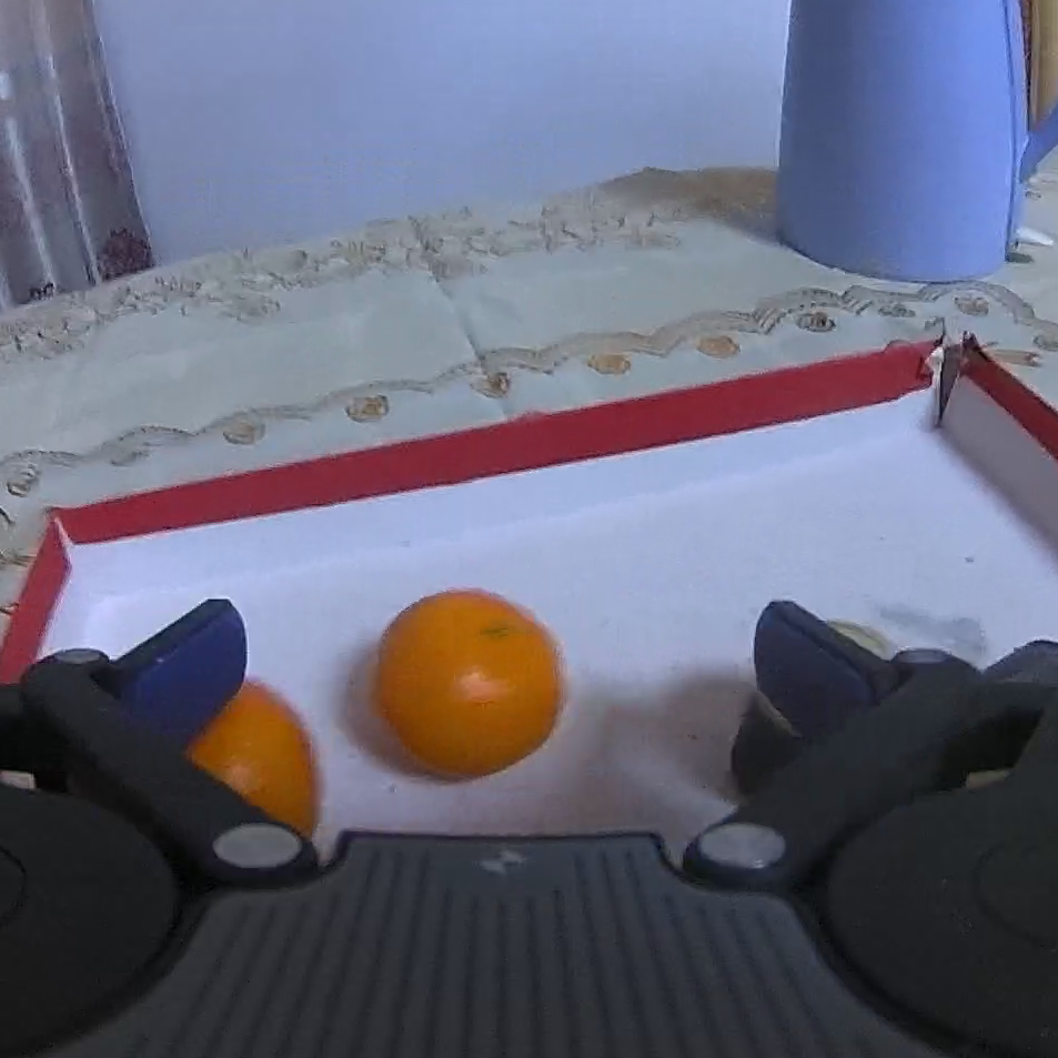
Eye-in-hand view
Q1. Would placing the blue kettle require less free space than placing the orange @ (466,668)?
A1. No

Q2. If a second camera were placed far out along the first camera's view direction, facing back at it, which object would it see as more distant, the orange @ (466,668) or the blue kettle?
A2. The orange

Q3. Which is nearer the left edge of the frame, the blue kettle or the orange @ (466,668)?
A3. The orange

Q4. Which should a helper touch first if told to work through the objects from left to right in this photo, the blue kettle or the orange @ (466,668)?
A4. The orange

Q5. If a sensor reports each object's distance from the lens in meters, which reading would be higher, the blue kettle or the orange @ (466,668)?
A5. The blue kettle

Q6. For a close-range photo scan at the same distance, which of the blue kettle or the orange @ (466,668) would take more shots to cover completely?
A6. The blue kettle

